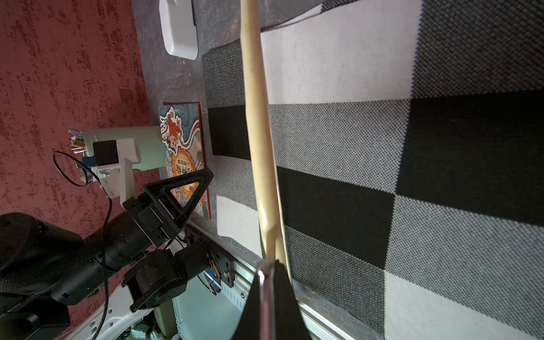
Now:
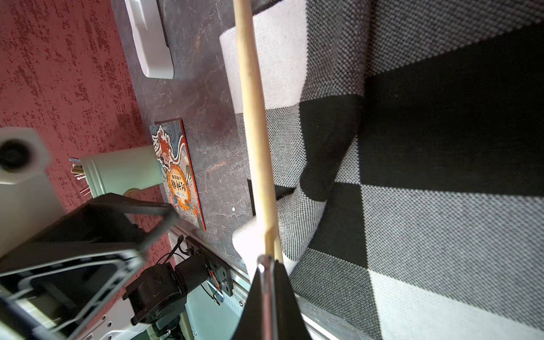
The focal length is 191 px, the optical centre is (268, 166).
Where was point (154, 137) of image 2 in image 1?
[162, 118]
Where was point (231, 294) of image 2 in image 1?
[232, 285]
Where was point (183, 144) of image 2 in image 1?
[197, 129]
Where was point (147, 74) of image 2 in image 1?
[171, 51]
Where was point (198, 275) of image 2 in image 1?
[198, 263]
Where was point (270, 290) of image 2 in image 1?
on the gripper
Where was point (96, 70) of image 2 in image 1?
[101, 38]
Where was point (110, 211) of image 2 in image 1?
moved
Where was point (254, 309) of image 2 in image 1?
on the gripper
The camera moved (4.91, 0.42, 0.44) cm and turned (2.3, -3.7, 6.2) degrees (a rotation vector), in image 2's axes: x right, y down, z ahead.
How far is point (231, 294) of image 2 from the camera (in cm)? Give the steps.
Match in image 1: (232, 285)
Lens distortion: small, but non-square pixels can throw off triangulation
Estimated depth ≈ 39.3 cm
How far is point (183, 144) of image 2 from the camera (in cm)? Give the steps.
Match in image 1: (197, 129)
Lens distortion: small
With the camera's turn undone = (197, 129) rotated by (-2.3, 3.7, -6.2) degrees = (208, 145)
Disparity in x = 208 - 183 = 25 px
Pixels from centre = 208 - 268 = -60 px
Depth = (focal length · move right - pixels from centre · move ahead) / disparity = (191 · 4.91 - (-60) · 0.44) / 25 = (937.81 - (-26.4)) / 25 = 964.21 / 25 = 38.6 cm
